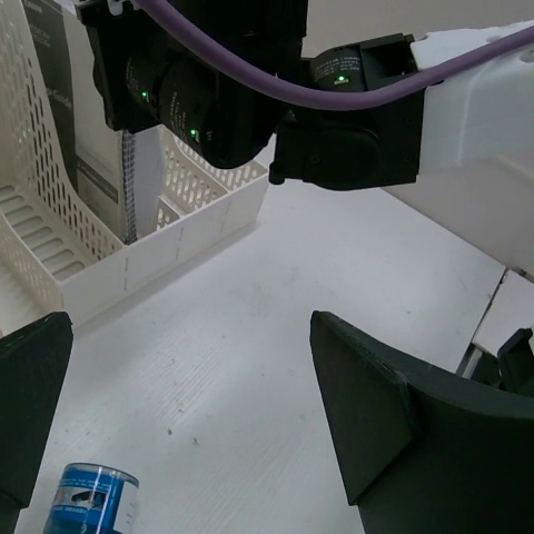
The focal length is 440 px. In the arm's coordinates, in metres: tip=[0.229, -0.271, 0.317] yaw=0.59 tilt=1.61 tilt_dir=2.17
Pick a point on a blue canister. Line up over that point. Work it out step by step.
Blue canister: at (96, 495)
Going straight down, the gripper lands at: (137, 522)
Gap right in the picture ≈ -0.035 m
Gap up in the picture ≈ 0.004 m
Picture right, in the arm's axes = (cos(yaw), sin(yaw)) = (cos(0.59), sin(0.59)) = (0.831, 0.556)
Picture up, in the arm's axes = (-sin(yaw), cos(yaw)) = (-0.556, 0.831)
Move = gap right · picture right + gap up · picture up = -0.035 · (0.831, 0.556) + 0.004 · (-0.556, 0.831) = (-0.031, -0.016) m
Goal = tip + move = (0.229, -0.271) + (-0.031, -0.016) = (0.198, -0.287) m
Distance to move = √((-0.031)² + (-0.016)²) = 0.035 m
Lined up before the move (within 0.02 m)? 0.035 ≥ 0.02, so no
